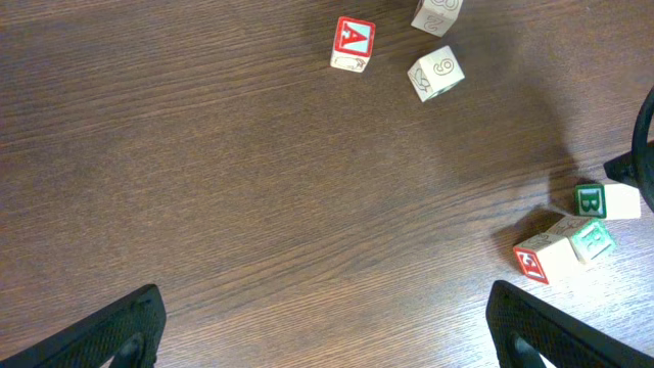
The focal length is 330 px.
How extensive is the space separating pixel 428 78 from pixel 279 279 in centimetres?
20.6

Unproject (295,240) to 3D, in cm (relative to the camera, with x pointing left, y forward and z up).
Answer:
(2.7, 28.1, -4.7)

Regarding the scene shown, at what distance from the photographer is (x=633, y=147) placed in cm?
23.8

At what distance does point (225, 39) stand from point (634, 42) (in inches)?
15.26

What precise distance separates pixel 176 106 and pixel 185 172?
5.6 centimetres

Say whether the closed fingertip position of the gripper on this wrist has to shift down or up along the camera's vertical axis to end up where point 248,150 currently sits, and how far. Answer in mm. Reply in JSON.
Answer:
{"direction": "up", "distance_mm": 62}

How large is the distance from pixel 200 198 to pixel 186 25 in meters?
0.151

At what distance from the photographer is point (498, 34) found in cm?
30.8

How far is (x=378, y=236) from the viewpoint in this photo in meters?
0.287

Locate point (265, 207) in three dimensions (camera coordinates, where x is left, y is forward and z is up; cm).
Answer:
(5.3, 28.0, -1.9)

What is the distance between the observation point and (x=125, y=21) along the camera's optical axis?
0.280m

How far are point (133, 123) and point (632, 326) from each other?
478 millimetres

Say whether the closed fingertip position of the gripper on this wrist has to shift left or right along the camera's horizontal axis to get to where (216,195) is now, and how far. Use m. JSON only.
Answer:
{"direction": "left", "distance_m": 0.093}

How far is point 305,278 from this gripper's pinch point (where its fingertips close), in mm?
190

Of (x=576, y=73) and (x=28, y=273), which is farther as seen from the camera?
(x=576, y=73)

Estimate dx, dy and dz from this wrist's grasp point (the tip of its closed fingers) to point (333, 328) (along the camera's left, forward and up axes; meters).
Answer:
(-0.006, 0.183, -0.088)

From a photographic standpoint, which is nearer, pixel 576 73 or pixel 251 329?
pixel 251 329

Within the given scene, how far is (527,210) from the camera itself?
30.0 centimetres

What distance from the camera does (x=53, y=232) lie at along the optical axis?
265mm

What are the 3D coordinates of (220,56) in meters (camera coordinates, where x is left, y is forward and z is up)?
(0.093, 0.285, 0.110)

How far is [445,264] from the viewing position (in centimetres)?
29.0

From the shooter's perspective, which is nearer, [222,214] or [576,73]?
[222,214]

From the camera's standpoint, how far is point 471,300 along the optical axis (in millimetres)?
290

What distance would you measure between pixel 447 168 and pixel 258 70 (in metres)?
0.187

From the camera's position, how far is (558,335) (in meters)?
0.068
